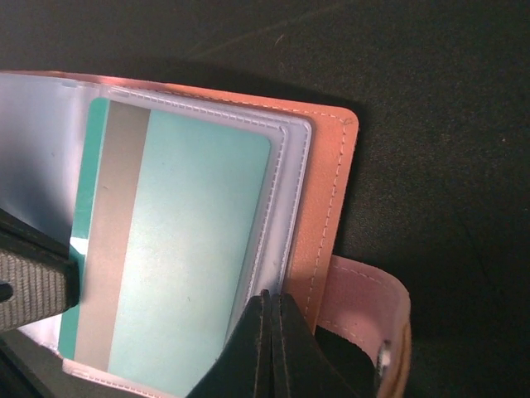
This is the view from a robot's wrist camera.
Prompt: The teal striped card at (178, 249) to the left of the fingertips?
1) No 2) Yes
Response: 2)

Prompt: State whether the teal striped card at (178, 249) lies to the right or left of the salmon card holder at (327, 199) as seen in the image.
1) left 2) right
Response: 1)

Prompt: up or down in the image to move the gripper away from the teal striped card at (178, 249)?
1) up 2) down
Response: 2)

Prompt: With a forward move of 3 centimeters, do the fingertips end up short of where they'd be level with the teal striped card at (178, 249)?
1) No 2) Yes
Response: 1)

